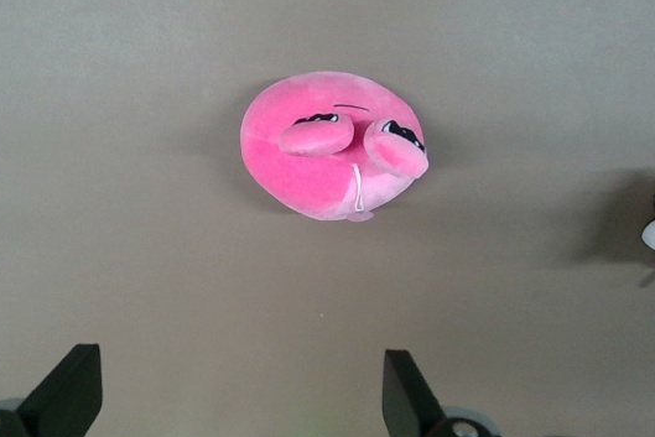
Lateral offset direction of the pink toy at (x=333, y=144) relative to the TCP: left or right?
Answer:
I'd say right.
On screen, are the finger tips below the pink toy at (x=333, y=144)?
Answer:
Yes.
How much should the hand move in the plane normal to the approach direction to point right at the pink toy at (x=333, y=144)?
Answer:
Move 58mm to the right and 86mm up.
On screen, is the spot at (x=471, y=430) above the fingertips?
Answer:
No.
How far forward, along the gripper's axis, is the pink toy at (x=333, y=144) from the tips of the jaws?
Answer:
Roughly 224mm ahead of the tips.
